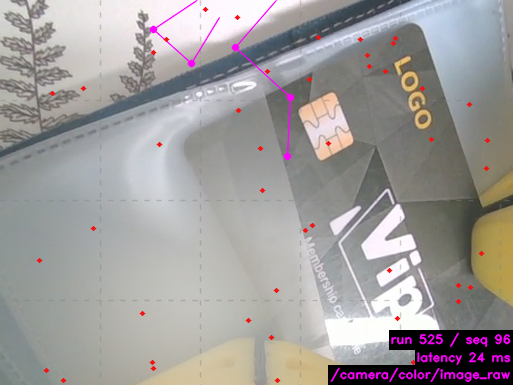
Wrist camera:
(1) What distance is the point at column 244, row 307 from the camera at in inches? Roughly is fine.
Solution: 3 inches
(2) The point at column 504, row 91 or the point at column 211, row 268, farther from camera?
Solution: the point at column 504, row 91
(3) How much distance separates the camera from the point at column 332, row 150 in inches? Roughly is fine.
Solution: 3 inches
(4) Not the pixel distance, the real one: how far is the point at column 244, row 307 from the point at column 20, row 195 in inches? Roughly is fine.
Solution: 2 inches
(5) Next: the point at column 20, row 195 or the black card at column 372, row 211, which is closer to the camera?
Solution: the point at column 20, row 195
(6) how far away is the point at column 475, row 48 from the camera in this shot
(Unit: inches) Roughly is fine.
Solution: 4 inches
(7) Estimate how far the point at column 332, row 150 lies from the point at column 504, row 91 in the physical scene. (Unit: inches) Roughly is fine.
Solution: 2 inches
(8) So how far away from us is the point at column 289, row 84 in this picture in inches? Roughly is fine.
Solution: 3 inches
